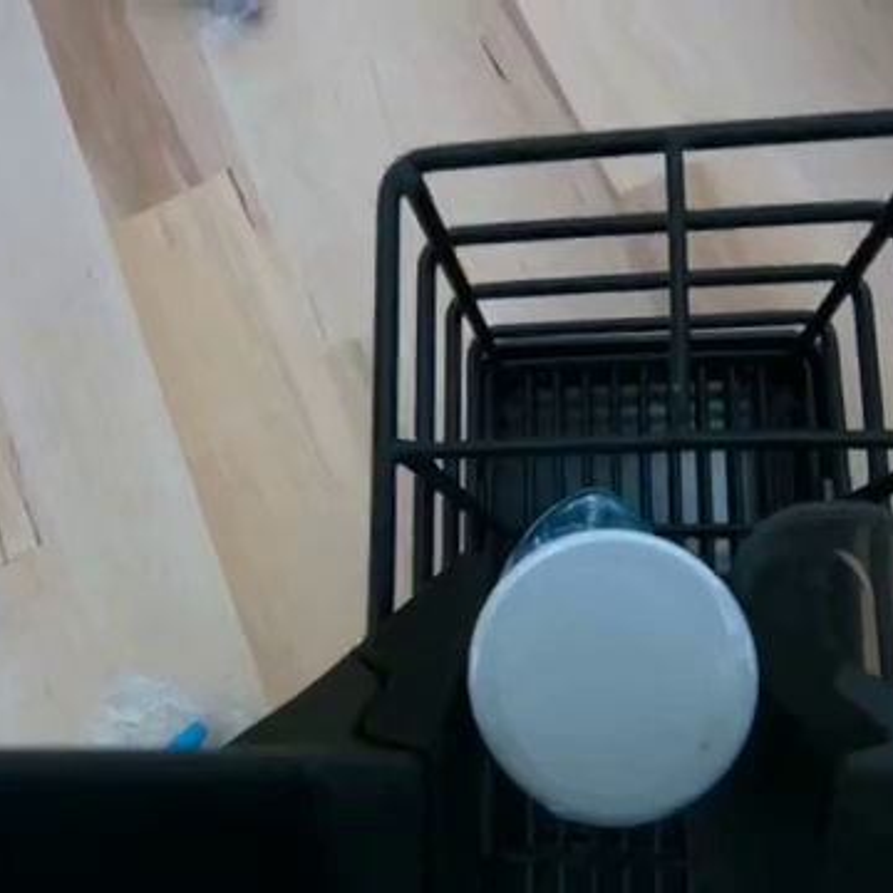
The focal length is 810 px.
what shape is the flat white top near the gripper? It's round, like a disc.
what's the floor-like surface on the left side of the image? light wood planks
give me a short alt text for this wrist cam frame Gripper holding white-topped object over black rack
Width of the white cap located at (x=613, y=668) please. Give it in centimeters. 2.3 cm
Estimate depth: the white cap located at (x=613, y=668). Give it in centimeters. 6.3 cm
